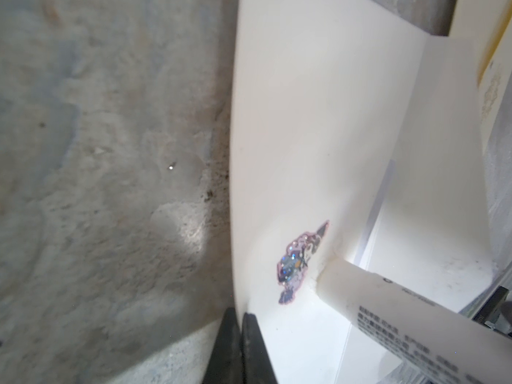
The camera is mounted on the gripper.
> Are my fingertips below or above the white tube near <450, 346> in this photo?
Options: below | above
above
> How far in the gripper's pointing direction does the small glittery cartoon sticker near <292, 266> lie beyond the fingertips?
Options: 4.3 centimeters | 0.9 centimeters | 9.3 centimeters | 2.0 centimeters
2.0 centimeters
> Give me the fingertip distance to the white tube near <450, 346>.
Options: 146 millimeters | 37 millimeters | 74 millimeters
74 millimeters
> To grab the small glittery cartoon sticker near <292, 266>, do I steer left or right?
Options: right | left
right
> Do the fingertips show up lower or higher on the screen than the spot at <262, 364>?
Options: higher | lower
higher
